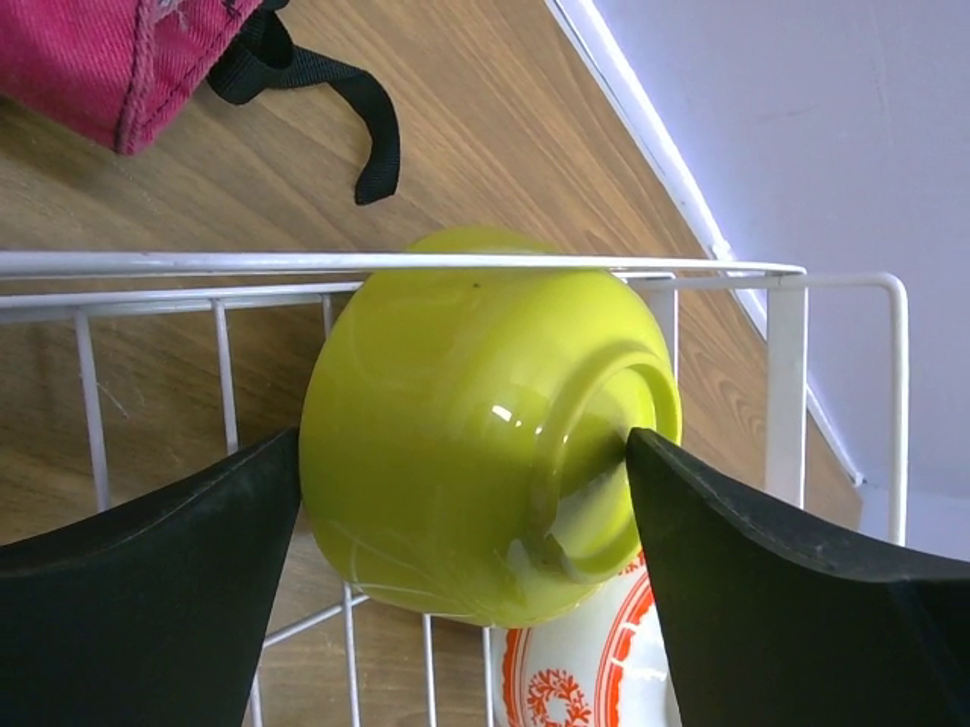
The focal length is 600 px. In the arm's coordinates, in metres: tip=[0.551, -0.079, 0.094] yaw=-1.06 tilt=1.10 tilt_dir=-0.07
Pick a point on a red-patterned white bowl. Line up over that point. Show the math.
Red-patterned white bowl: at (591, 667)
Where the gripper would land: (463, 445)
Offset right in the image ≈ 0.049 m
Offset up in the image ≈ -0.074 m
Image right, in the arm's axes = (cos(yaw), sin(yaw)) = (cos(-1.06), sin(-1.06)) = (0.489, -0.872)
Image up, in the arm's axes = (-sin(yaw), cos(yaw)) = (0.872, 0.489)
Move = offset right * image right + offset up * image up = 0.049 * (0.489, -0.872) + (-0.074) * (0.872, 0.489) = (-0.041, -0.079) m
Goal = tip + move = (0.551, -0.079) + (-0.041, -0.079) = (0.510, -0.158) m
Length of the move = sqrt((-0.041)^2 + (-0.079)^2) = 0.089 m
Lined up to begin with (within 0.02 m)? 0.089 >= 0.02, so no
